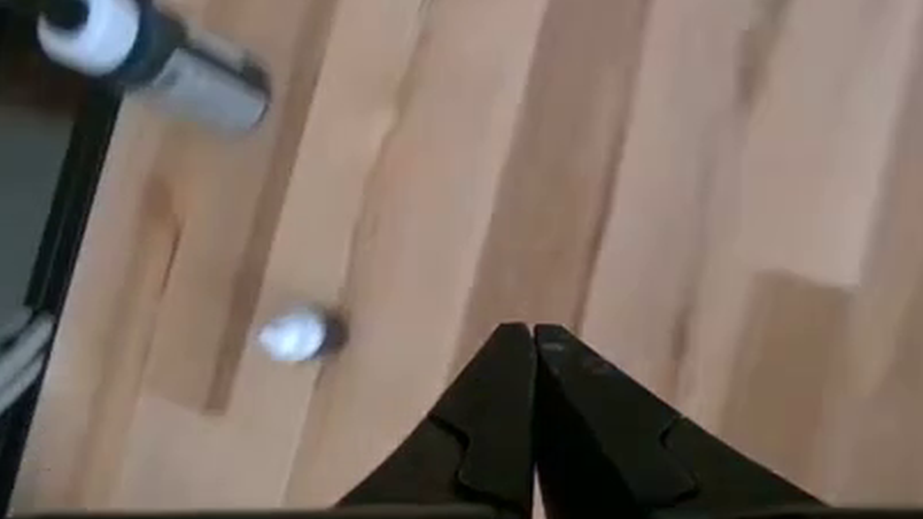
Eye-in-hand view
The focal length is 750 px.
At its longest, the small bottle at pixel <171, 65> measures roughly 0.095 m.
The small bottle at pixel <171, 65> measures 0.031 m across.
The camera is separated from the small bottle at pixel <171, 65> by 0.262 m.
